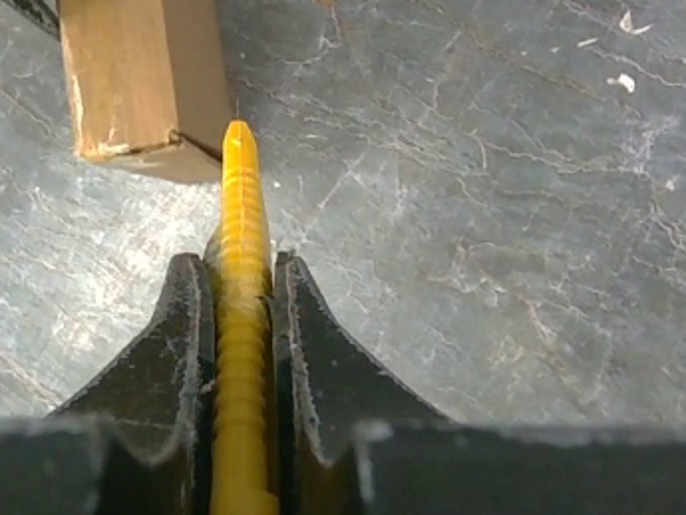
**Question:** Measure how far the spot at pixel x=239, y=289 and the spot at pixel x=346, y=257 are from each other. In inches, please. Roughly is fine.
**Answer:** around 9 inches

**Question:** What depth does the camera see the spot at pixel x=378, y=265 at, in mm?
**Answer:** around 353 millimetres

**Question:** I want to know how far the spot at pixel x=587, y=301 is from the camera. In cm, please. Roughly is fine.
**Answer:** around 34 centimetres

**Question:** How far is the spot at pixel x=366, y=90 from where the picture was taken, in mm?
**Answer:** around 348 millimetres

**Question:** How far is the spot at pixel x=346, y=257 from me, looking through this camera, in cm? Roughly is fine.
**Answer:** around 35 centimetres

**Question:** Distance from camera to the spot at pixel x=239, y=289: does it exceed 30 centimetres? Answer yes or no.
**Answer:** no

